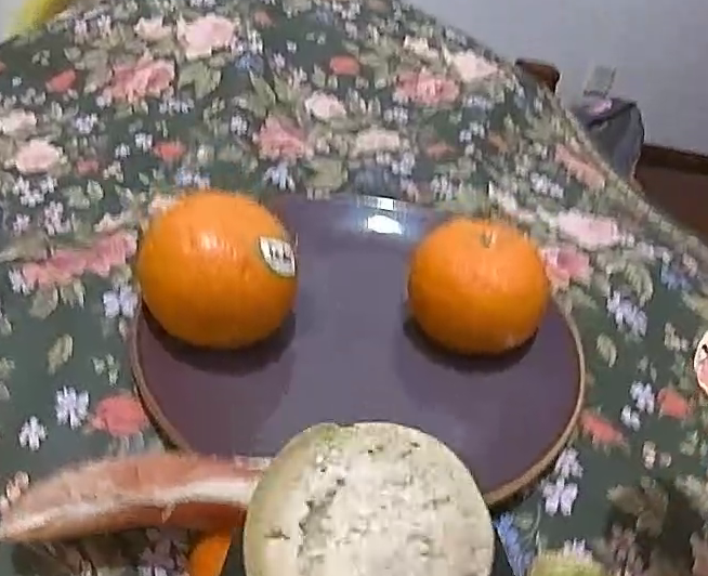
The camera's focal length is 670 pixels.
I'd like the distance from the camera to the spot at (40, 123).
19.1 inches.
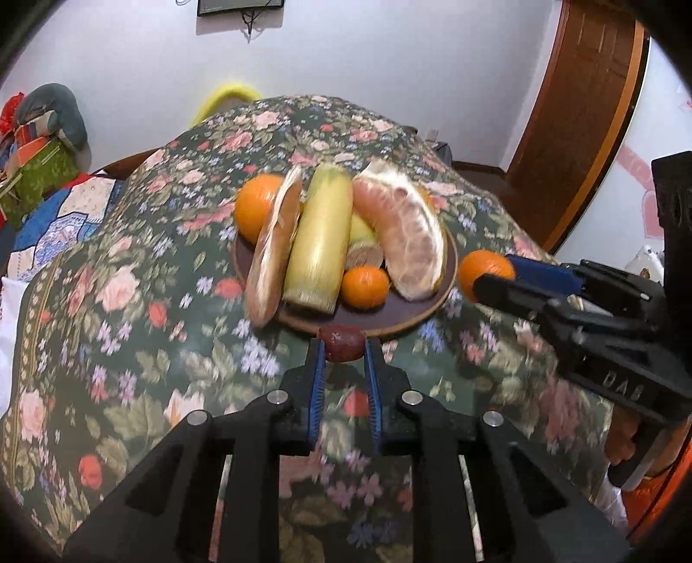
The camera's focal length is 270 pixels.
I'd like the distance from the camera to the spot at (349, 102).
22.2 inches.
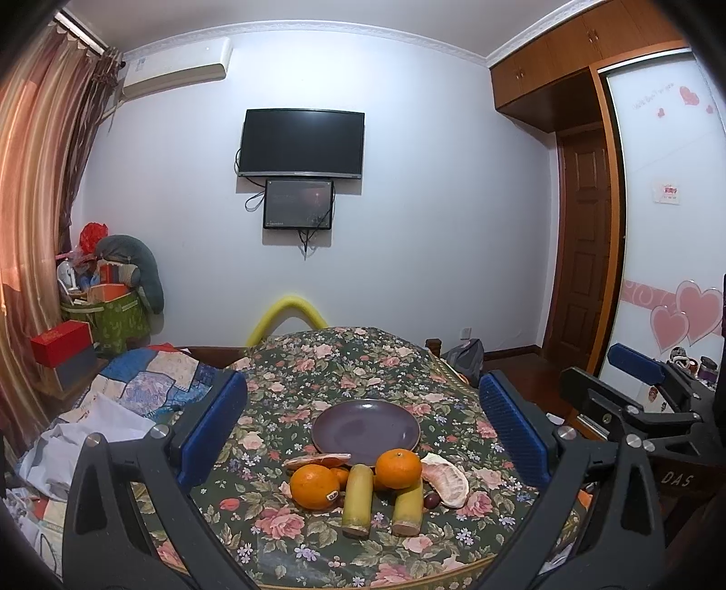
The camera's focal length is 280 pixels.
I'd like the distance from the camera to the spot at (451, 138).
65.8 inches.
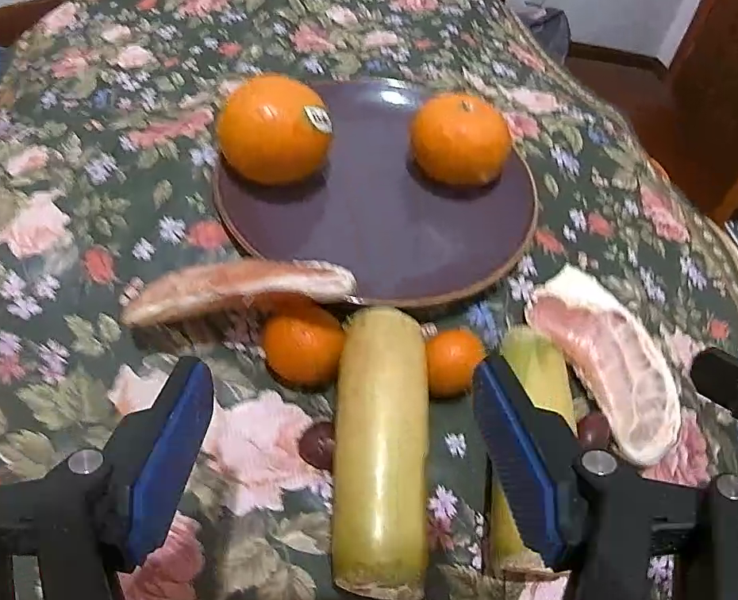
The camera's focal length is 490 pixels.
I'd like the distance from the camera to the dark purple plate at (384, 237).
10.7 inches.
